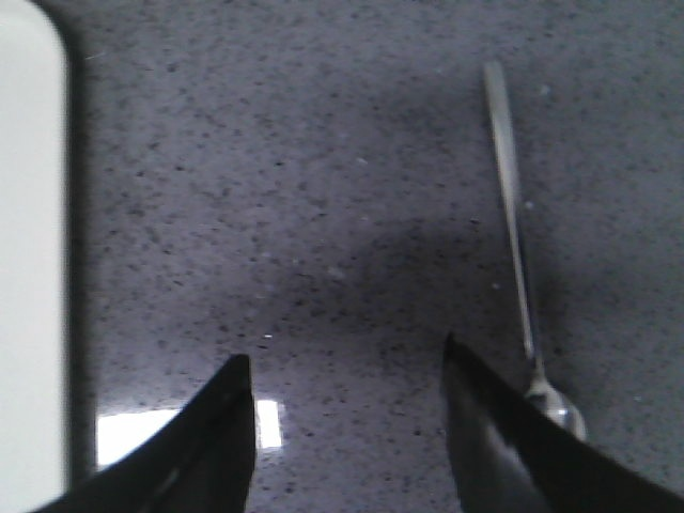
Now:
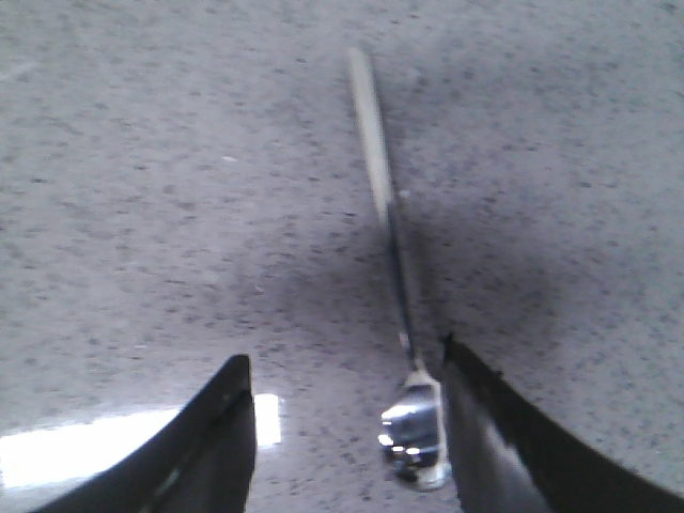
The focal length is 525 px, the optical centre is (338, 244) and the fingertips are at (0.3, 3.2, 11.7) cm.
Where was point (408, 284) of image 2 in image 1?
[531, 293]
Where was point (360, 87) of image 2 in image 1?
[495, 99]
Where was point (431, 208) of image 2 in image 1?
[554, 222]
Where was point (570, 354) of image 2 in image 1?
[680, 373]
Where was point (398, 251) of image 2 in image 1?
[525, 260]
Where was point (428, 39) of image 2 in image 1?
[560, 57]
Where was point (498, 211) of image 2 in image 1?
[619, 228]
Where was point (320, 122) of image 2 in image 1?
[451, 130]
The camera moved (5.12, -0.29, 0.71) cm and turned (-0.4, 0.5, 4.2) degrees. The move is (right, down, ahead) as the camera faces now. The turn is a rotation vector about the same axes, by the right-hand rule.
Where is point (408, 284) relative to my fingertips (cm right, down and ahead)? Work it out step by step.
Same point in image 1: (531, 293)
Lens distortion: small
With the camera's turn undone = (531, 293) rotated by (0.4, -0.5, -4.2) degrees = (529, 275)
Shift in x = 529 − 408 = 121 px
Pixels from centre = 529 − 338 = 191 px
Depth = (focal length × move right − pixels from centre × move ahead) / shift = (525 × 5.12 − 191 × 0.71) / 121 = (2688 − 135.61) / 121 = 2552.39 / 121 = 21.1 cm
Right of the camera = (x − centre x) × depth / focal length = (408 − 338) × 21.1 / 525 = 2.8 cm
Down from the camera = (y − centre y) × depth / focal length = (284 − 244) × 21.1 / 525 = 1.6 cm
Offset = (right, down, depth) − fingertips = (2.8, 1.6, 21.1) − (0.3, 3.2, 11.7) = (2.5, -1.6, 9.4) cm
Between the fingers? no
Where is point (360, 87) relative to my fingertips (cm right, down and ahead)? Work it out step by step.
Same point in image 1: (495, 99)
Lens distortion: small
With the camera's turn undone = (495, 99) rotated by (0.4, -0.5, -4.2) degrees = (479, 84)
Shift in x = 479 − 360 = 119 px
Pixels from centre = 479 − 338 = 141 px
Depth = (focal length × move right − pixels from centre × move ahead) / shift = (525 × 5.12 − 141 × 0.71) / 119 = (2688 − 100.11) / 119 = 2587.89 / 119 = 21.7 cm
Right of the camera = (x − centre x) × depth / focal length = (360 − 338) × 21.7 / 525 = 0.9 cm
Down from the camera = (y − centre y) × depth / focal length = (87 − 244) × 21.7 / 525 = -6.5 cm
Offset = (right, down, depth) − fingertips = (0.9, -6.5, 21.7) − (0.3, 3.2, 11.7) = (0.6, -9.7, 10.0) cm
Between the fingers? no
